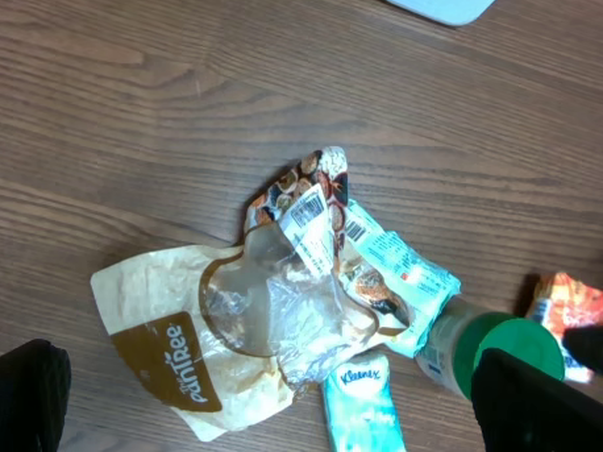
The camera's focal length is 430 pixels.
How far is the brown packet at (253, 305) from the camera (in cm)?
30.0
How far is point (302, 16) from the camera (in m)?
0.355
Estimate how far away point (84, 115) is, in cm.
32.3
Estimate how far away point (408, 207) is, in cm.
35.8
